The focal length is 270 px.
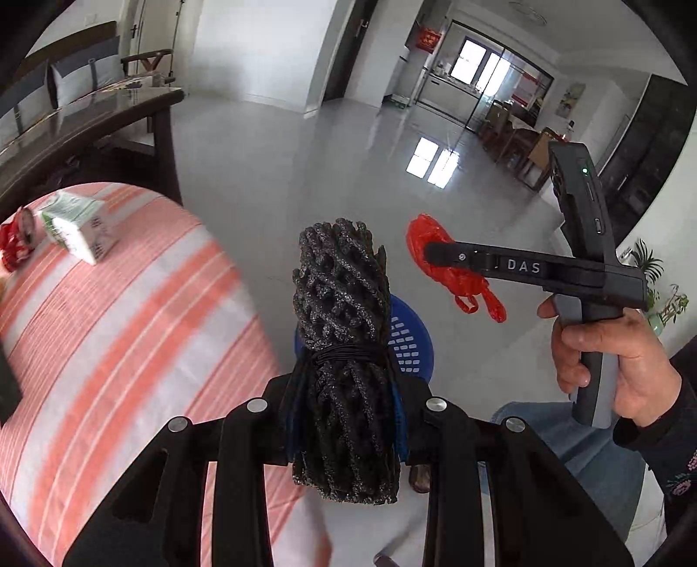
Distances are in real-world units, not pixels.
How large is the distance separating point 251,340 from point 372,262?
10.9 centimetres

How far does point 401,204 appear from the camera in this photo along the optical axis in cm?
134.5

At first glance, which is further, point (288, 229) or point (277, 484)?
point (288, 229)

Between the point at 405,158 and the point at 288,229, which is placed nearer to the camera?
the point at 288,229

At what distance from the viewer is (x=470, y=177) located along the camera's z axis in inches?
84.44

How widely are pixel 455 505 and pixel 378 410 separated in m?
0.049

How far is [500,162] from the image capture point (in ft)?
10.515

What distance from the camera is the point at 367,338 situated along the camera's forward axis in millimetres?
107

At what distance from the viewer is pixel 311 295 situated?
115mm

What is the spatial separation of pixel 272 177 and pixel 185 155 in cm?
56.7

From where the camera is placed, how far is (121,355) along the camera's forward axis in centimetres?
13.6

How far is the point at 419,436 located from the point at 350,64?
367.4cm

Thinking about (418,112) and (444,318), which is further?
(418,112)

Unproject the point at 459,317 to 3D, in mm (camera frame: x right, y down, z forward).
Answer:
(427, 97, 954)

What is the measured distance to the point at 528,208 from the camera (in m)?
2.329

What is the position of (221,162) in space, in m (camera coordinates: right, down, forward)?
(-0.647, -0.665, 1.150)

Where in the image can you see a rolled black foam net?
[342, 314]

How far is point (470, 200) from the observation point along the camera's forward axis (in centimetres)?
174.1
